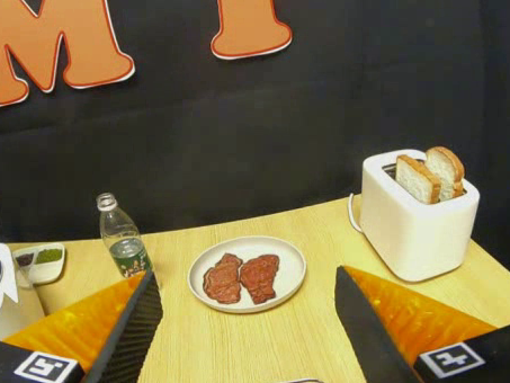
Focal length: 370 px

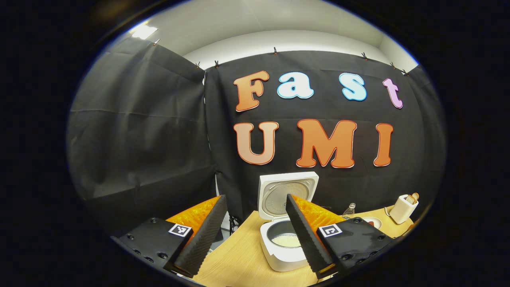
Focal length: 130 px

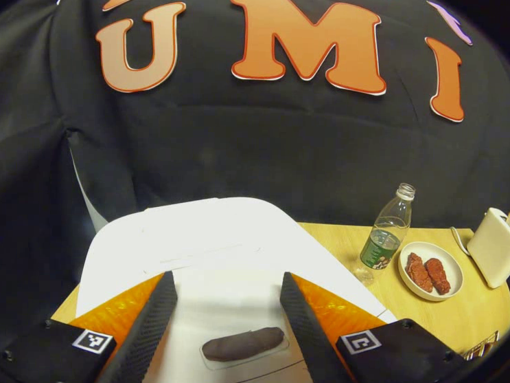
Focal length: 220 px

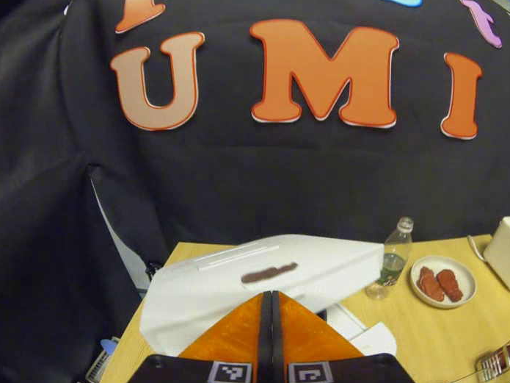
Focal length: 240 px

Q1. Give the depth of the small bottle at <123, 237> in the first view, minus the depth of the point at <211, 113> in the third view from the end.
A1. -451 millimetres

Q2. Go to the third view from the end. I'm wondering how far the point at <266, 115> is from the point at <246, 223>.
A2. 786 millimetres

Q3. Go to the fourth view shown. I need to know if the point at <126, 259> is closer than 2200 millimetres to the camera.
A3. Yes

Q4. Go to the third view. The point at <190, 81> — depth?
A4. 451 millimetres

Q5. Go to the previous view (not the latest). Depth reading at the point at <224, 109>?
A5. 473 millimetres

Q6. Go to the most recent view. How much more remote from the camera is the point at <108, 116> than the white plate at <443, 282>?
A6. 258 millimetres

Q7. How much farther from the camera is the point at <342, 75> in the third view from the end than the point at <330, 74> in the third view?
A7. 166 millimetres

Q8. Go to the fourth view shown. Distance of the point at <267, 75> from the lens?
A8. 483 millimetres

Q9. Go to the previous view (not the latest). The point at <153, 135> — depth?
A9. 544 millimetres

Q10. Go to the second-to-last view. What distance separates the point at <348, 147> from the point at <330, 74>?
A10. 191 millimetres

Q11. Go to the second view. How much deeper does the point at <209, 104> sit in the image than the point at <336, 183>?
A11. 372 millimetres

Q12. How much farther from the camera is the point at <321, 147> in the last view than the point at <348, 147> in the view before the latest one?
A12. 72 millimetres

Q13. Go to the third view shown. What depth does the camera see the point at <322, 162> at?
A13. 495 millimetres

